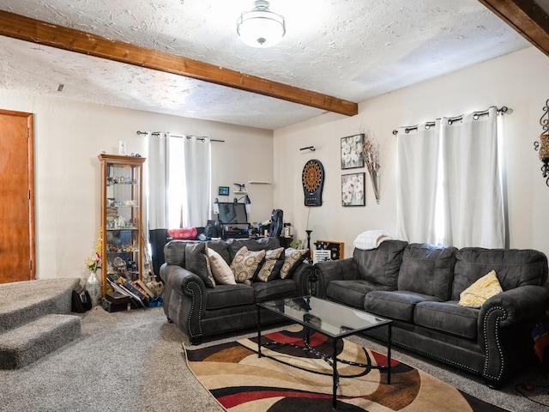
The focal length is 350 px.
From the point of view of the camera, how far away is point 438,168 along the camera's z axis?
397 centimetres

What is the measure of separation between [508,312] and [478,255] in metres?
0.97

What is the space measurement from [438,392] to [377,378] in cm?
43

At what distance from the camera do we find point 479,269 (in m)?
3.21

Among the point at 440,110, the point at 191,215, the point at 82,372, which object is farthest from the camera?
the point at 191,215

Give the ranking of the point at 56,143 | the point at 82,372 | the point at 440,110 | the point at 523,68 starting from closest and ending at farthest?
the point at 82,372, the point at 523,68, the point at 440,110, the point at 56,143

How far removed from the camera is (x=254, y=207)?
6.38 metres

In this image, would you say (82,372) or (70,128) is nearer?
(82,372)

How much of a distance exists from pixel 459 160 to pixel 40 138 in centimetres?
519

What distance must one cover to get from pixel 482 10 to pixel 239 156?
169 inches

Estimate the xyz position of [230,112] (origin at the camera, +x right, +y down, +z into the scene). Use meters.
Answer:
(-0.69, -1.46, 5.40)

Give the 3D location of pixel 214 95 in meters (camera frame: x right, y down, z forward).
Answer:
(-0.79, -1.46, 4.62)

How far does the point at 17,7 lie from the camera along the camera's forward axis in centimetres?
258

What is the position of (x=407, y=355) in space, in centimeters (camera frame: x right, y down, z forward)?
(117, 132, 307)

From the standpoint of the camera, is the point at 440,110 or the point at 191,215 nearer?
the point at 440,110

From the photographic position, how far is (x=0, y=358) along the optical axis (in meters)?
2.80

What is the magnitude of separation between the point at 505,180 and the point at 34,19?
4407 mm

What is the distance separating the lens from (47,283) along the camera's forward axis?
169 inches

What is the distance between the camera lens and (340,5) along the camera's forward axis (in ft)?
8.43

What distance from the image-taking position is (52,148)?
15.4 feet

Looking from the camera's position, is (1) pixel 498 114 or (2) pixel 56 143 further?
(2) pixel 56 143

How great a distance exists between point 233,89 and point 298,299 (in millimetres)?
2683

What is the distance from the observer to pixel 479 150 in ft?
11.8
